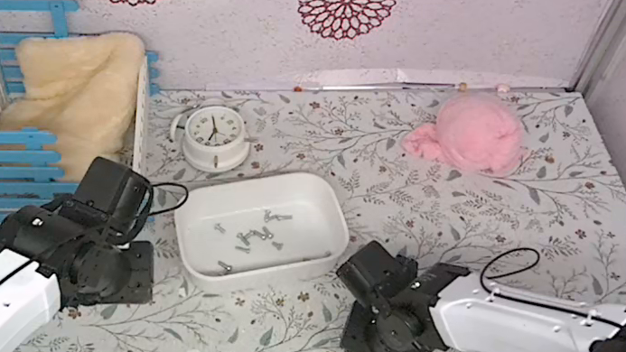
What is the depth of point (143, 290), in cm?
72.4
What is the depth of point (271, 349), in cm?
93.0
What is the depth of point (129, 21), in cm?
116.1
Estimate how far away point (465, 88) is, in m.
1.275
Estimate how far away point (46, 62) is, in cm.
112.7
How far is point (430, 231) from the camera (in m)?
1.053
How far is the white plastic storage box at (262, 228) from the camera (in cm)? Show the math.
Physical span ≈ 26.6 cm
Edge pixels: (177, 242), (348, 213)
Span in pixels = √((348 - 177)² + (242 - 213)²) = 173 px
Focal length ≈ 670 px
Depth = focal length × physical span / span in pixels = 670 × 26.6 / 173 = 103.0 cm
